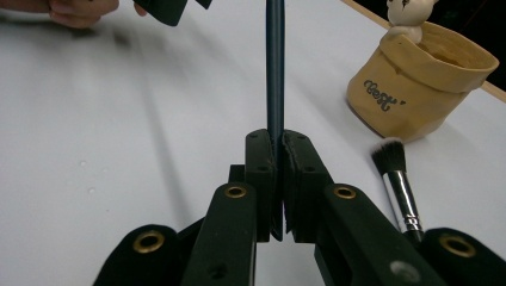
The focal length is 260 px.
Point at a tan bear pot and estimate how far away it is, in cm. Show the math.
Pixel: (415, 80)
Opposite edges: (381, 41), (450, 110)
Apparent span = sqrt((450 - 381)**2 + (110 - 41)**2) = 98 px
Actual span ~ 7.4 cm
Distance = focal length * actual span / apparent span = 260 * 7.4 / 98 = 19.6 cm
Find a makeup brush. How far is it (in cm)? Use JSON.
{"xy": [389, 157], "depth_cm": 19.0}
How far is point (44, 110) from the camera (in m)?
0.184
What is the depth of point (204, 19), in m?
0.327
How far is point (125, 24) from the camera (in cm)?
28.5
